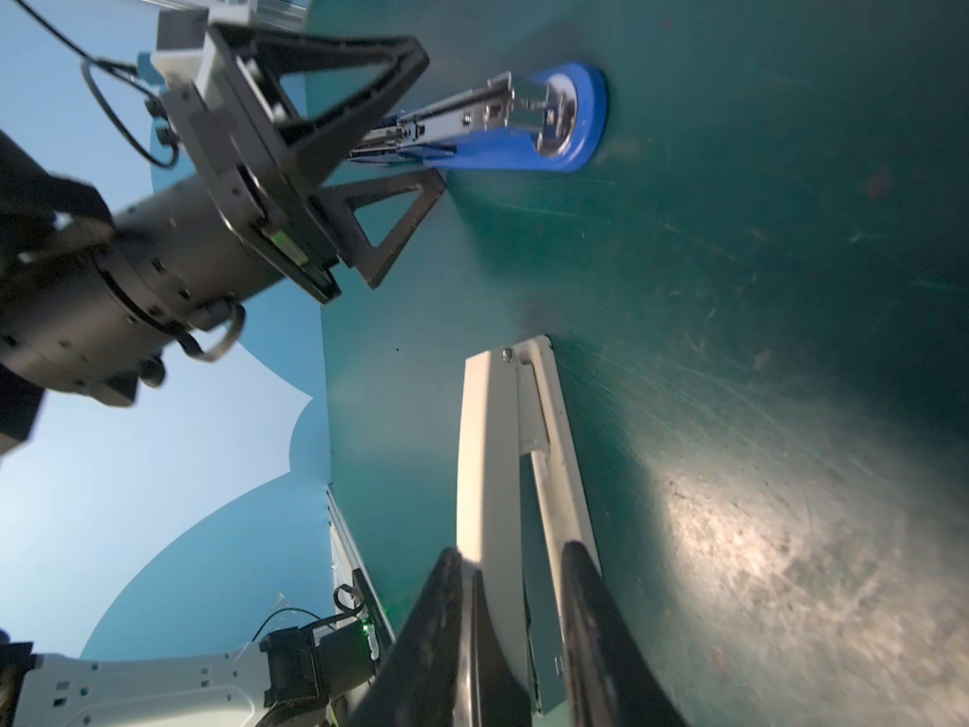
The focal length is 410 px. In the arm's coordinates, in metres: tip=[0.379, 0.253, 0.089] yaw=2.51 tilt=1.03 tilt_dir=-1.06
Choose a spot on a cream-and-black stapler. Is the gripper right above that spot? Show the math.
Cream-and-black stapler: at (504, 453)
Going straight down, the gripper lands at: (689, 480)
Error right in the image ≈ -0.064 m
Error up in the image ≈ -0.004 m
Image right, in the arm's axes = (cos(yaw), sin(yaw)) = (cos(2.51), sin(2.51)) = (-0.807, 0.590)
Image up, in the arm's axes = (-sin(yaw), cos(yaw)) = (-0.590, -0.807)
Move = error right · image right + error up · image up = -0.064 · (-0.807, 0.590) + (-0.004) · (-0.590, -0.807) = (0.054, -0.035) m
New position = tip + move = (0.379, 0.253) + (0.054, -0.035) = (0.433, 0.218) m
Distance to move = √(0.054² + (-0.035)²) = 0.064 m
Lined up (within 0.02 m)? 0.064 ≥ 0.02, so no
